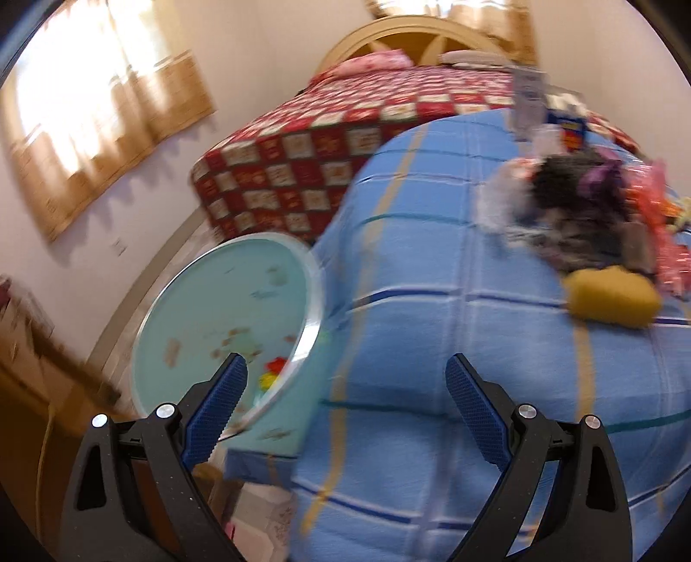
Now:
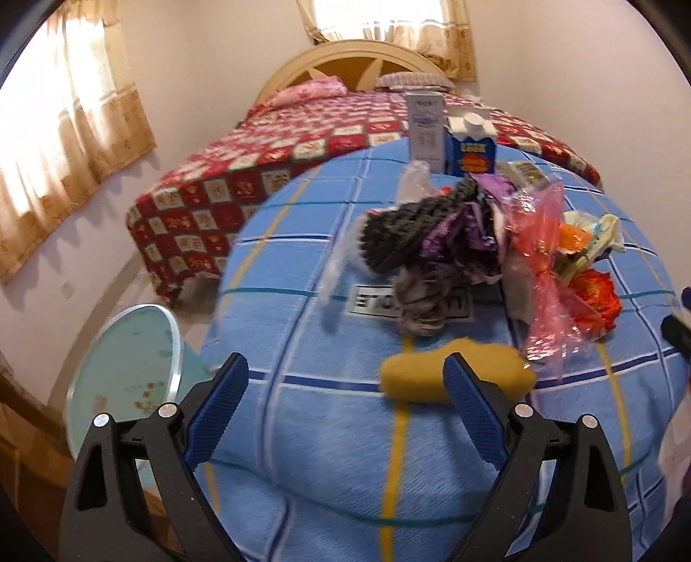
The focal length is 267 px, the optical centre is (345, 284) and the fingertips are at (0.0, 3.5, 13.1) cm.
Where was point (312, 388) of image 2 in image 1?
[503, 305]
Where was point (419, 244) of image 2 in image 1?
[574, 188]
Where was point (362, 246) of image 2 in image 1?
[533, 181]
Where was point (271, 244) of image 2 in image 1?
[408, 181]
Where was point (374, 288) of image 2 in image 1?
[523, 228]
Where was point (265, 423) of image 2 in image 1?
[462, 341]
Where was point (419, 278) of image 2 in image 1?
[572, 218]
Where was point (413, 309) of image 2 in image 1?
[572, 243]
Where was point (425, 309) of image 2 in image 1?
[581, 244]
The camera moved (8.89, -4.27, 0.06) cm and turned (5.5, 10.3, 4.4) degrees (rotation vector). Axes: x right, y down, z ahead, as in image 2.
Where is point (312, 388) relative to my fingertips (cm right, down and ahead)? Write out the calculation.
In image 1: (503, 305)
Lens distortion: too large to triangulate
Depth ≈ 15.2 cm
Right of the camera ≈ -2.1 cm
Down from the camera ≈ 6.3 cm
Offset = (right, down, depth) - fingertips = (-2.1, 6.3, 15.2) - (0.0, 3.5, 13.1) = (-2.1, 2.8, 2.1) cm
Would the fingertips close on that exact spot? no
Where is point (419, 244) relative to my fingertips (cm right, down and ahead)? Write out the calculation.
In image 1: (574, 188)
Lens distortion: too large to triangulate
Depth ≈ 15.4 cm
Right of the camera ≈ 4.4 cm
Down from the camera ≈ -2.4 cm
Offset = (right, down, depth) - fingertips = (4.4, -2.4, 15.4) - (0.0, 3.5, 13.1) = (4.4, -5.9, 2.3) cm
Would the fingertips close on that exact spot? no
